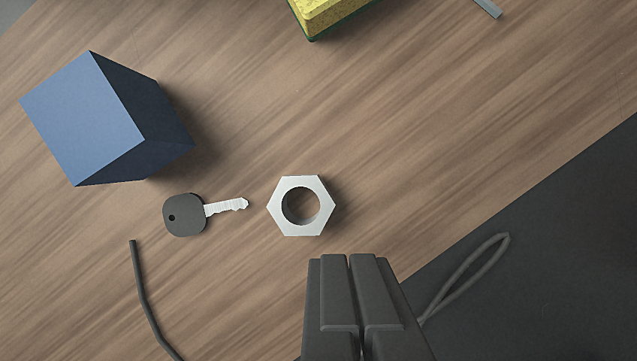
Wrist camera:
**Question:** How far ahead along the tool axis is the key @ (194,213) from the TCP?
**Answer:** 51 mm ahead.

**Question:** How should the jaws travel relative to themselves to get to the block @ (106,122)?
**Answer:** Move the gripper 104 mm to the left, 58 mm up and 18 mm forward.

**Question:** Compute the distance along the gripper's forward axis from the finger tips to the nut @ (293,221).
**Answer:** 39 mm in the pointing direction.

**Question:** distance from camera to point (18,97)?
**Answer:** Roughly 161 mm from the viewpoint.

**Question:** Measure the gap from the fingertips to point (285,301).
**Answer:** 74 mm from the fingertips.

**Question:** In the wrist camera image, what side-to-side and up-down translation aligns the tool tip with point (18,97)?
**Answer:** Shift 196 mm to the left and 73 mm up.

